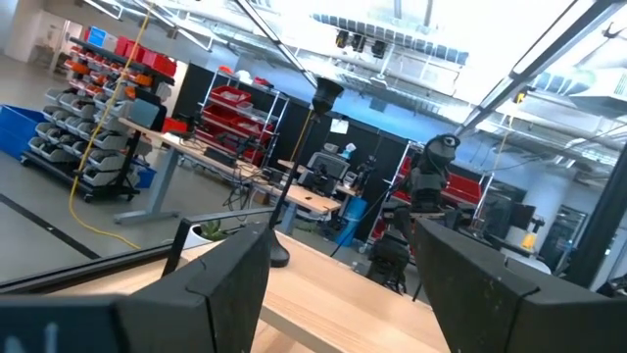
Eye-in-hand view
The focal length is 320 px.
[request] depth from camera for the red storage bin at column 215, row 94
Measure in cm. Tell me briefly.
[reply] About 485.1 cm.
